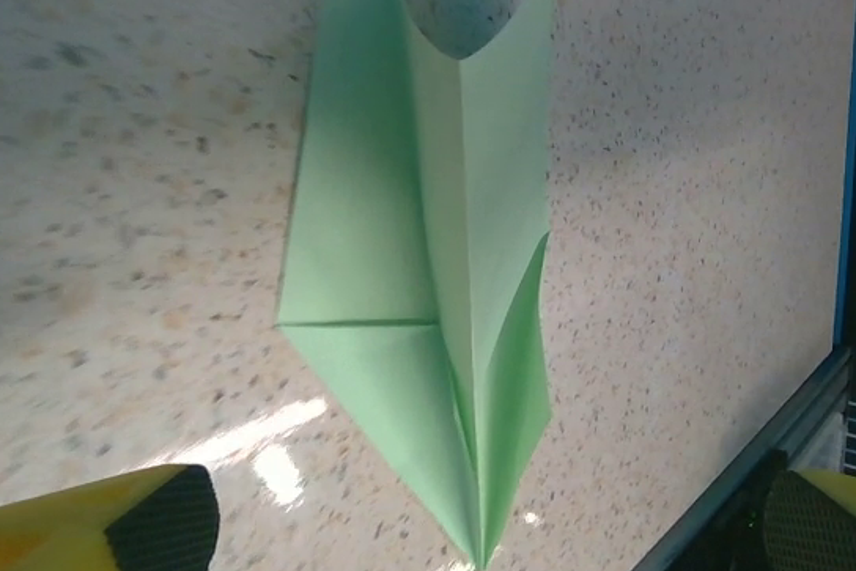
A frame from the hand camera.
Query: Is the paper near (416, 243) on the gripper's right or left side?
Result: Left, as far as I can tell.
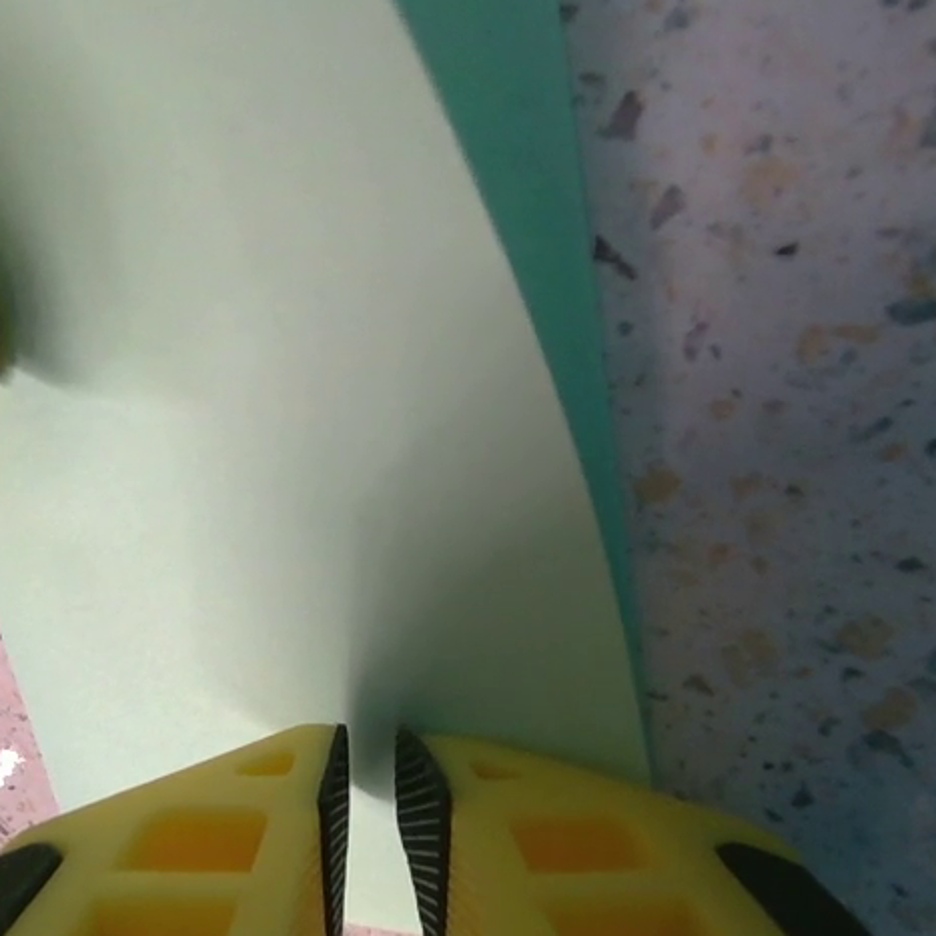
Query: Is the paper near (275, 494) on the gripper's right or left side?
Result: Left, as far as I can tell.
